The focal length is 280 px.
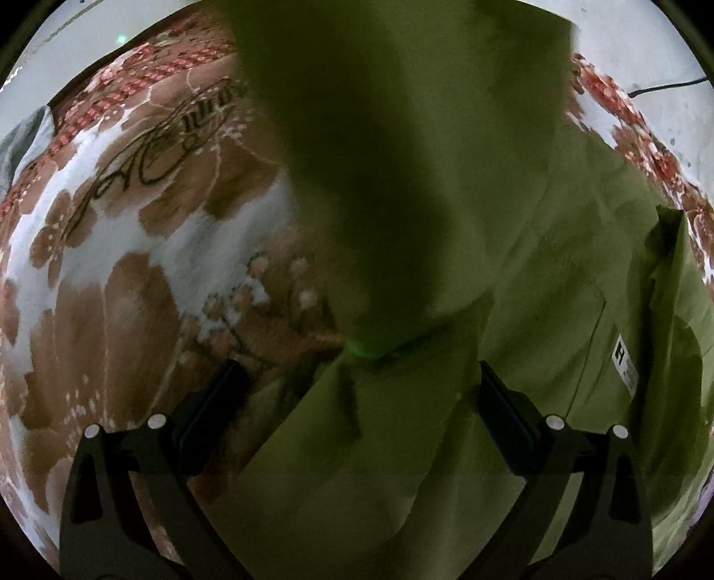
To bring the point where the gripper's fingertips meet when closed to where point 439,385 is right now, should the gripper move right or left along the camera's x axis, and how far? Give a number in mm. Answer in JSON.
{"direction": "right", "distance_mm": 32}

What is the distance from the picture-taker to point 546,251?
0.137 meters

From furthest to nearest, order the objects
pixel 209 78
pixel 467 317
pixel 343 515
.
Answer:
pixel 209 78, pixel 467 317, pixel 343 515

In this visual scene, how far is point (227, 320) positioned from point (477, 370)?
107 mm

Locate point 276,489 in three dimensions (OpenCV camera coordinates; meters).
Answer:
(-0.031, 0.079, 0.083)

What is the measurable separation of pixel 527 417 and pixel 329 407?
0.073 metres

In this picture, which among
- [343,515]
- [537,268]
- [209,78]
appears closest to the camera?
[343,515]

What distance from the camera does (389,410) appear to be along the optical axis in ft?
0.322

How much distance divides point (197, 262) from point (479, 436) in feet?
0.506

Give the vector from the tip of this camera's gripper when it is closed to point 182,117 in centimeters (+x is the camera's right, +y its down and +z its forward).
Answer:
(-13.5, -16.8, 1.9)

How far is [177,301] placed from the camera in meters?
0.102

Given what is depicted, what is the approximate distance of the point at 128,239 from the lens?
4.28 inches

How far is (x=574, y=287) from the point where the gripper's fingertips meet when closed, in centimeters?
13.8

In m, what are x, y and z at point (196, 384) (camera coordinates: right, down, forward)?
(-0.067, 0.040, 0.095)

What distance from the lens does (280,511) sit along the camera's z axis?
7.9 cm

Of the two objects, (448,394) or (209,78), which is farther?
(209,78)

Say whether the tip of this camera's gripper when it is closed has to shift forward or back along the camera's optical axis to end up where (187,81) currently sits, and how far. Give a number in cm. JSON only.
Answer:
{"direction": "forward", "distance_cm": 3.4}

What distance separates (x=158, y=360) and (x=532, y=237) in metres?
0.206

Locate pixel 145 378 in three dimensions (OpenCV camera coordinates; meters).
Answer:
(-0.092, 0.039, 0.088)

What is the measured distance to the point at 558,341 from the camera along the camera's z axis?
12.1 centimetres

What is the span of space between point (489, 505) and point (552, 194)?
0.640 ft

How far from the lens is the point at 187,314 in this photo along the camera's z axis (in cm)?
10.1

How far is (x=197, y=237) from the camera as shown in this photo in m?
0.114

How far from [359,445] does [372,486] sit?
0.019 meters

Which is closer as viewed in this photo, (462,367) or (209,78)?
(462,367)

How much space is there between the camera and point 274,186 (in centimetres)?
13.0

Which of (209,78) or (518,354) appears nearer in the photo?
(518,354)
